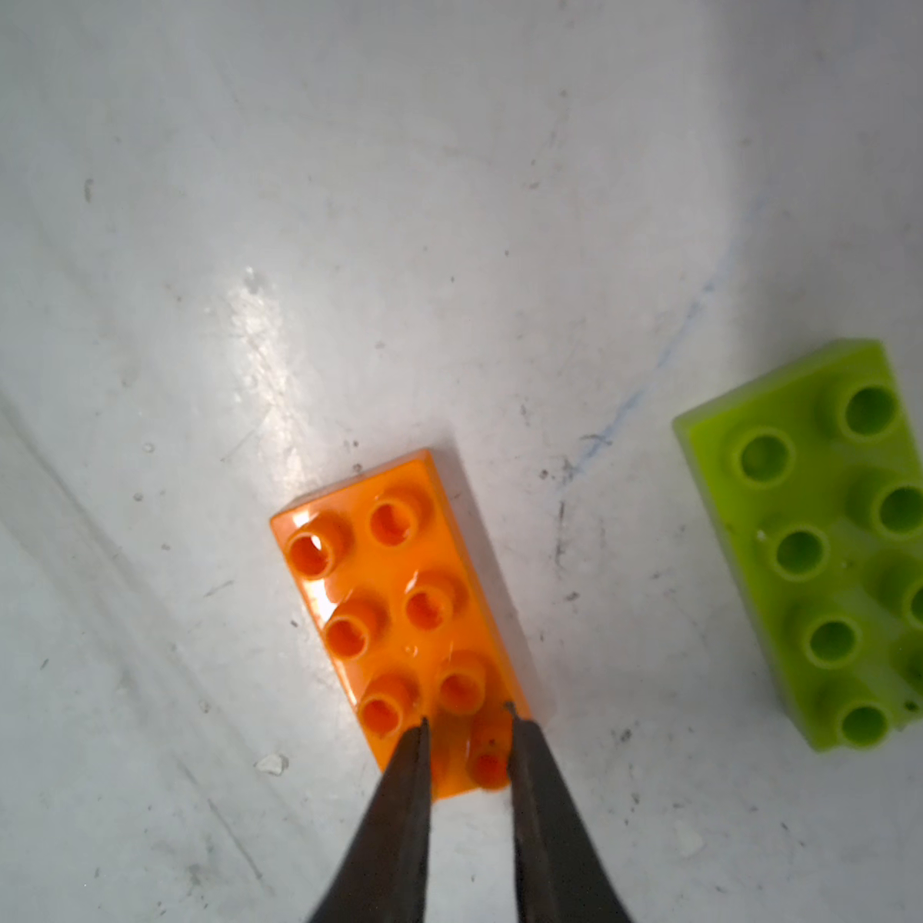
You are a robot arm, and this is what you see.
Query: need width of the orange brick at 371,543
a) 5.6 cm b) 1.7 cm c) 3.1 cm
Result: c
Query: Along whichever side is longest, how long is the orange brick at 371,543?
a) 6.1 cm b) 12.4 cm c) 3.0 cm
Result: a
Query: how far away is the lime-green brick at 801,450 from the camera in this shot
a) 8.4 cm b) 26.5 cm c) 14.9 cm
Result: a
